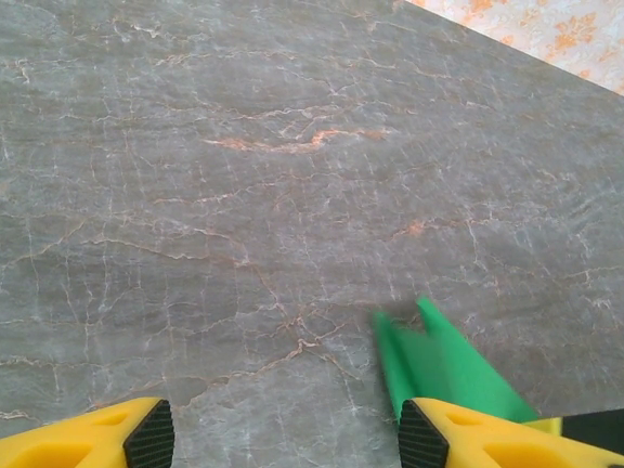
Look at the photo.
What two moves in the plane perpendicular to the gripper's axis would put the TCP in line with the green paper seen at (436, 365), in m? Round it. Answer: In the gripper's frame, pointing the fingers straight at the green paper seen at (436, 365) calls for a shift of 0.11 metres right and 0.13 metres down.
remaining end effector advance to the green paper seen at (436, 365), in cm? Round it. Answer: 17 centimetres along the approach axis.
